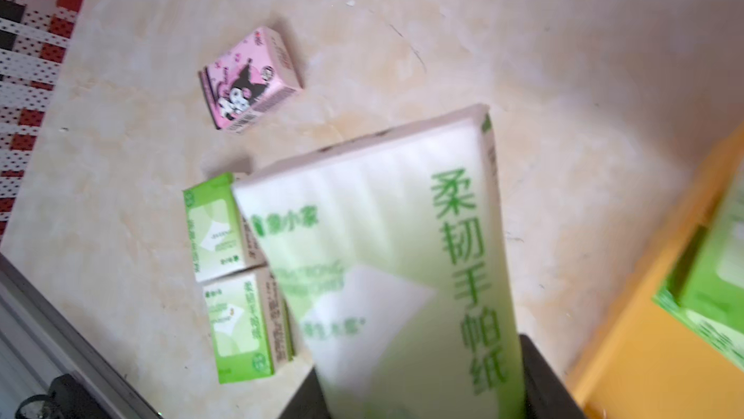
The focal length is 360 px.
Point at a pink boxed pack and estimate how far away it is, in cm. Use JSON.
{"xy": [250, 79], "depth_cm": 28.7}
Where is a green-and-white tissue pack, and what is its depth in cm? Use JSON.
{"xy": [374, 216], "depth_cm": 6.1}
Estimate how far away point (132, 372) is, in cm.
33.9
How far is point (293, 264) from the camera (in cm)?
6.5
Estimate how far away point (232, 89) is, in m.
0.29
